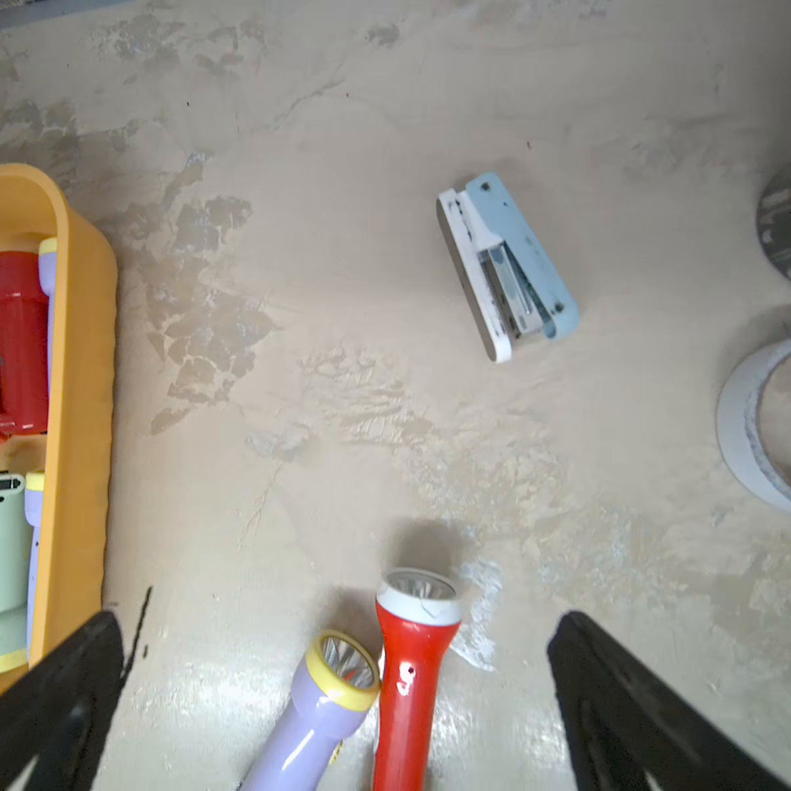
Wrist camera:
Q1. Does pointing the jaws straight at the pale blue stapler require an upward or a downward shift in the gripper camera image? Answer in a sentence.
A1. In the wrist camera image, pointing straight at the pale blue stapler requires the gripper to move up.

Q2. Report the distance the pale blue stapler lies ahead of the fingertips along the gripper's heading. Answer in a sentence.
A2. The approach-axis offset between the TCP and the pale blue stapler is 0.195 m.

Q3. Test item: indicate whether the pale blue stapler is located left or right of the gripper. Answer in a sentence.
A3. Relative to the gripper, the pale blue stapler is on the right.

